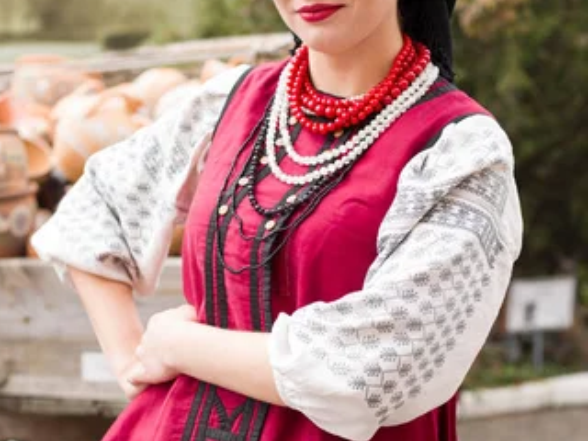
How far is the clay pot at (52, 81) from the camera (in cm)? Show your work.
Edge pixels: (11, 78), (85, 78)
Actual size ~ 23.7 cm
Apparent size = 85 - 11 = 74 px
Focal length ~ 1220 px
Distance from the camera = focal length * actual size / apparent size = 1220 * 23.7 / 74 = 390.7 cm
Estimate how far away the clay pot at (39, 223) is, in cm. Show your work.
Edge pixels: (44, 209), (29, 258)
Actual size ~ 13.6 cm
Apparent size = sqrt((44 - 29)**2 + (258 - 209)**2) = 51 px
Distance from the camera = focal length * actual size / apparent size = 1220 * 13.6 / 51 = 325.3 cm
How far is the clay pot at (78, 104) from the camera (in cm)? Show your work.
Edge pixels: (52, 122), (104, 82)
Actual size ~ 19.4 cm
Apparent size = sqrt((104 - 52)**2 + (122 - 82)**2) = 66 px
Distance from the camera = focal length * actual size / apparent size = 1220 * 19.4 / 66 = 358.6 cm
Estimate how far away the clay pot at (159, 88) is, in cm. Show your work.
Edge pixels: (143, 106), (181, 71)
Actual size ~ 15.4 cm
Apparent size = sqrt((181 - 143)**2 + (106 - 71)**2) = 52 px
Distance from the camera = focal length * actual size / apparent size = 1220 * 15.4 / 52 = 361.3 cm
